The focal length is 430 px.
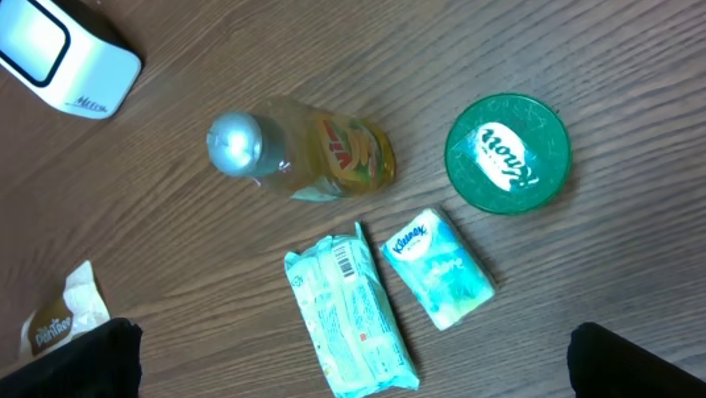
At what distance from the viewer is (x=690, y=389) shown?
6.4cm

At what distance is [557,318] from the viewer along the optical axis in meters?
0.290

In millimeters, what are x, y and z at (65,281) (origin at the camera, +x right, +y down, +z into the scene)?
(-346, 99, 524)

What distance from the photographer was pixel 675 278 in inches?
10.23

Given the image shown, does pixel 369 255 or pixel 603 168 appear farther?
pixel 369 255

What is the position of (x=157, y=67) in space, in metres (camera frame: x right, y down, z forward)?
(-0.203, -0.136, 0.445)

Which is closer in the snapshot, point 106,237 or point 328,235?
point 328,235

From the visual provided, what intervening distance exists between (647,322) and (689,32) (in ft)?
0.598

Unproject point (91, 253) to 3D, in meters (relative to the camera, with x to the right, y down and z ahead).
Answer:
(-0.301, 0.063, 0.501)

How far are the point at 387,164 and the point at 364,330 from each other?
0.127m

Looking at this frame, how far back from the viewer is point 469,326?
317 mm

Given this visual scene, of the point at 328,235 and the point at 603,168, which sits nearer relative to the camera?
the point at 603,168

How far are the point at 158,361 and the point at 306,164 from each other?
35.1 centimetres

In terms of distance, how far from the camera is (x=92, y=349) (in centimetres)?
8.1

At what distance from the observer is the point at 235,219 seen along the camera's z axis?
1.339 ft

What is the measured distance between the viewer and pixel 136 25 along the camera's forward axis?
0.456 m

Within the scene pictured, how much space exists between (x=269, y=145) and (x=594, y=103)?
0.215 meters

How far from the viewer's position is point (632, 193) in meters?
0.267

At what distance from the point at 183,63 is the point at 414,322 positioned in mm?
332

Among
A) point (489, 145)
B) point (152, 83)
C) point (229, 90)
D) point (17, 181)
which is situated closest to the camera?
point (489, 145)

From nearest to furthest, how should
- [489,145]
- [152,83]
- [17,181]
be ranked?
[489,145] → [152,83] → [17,181]

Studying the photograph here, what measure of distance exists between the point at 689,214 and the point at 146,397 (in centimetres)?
52.1

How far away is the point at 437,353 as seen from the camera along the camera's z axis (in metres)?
0.328
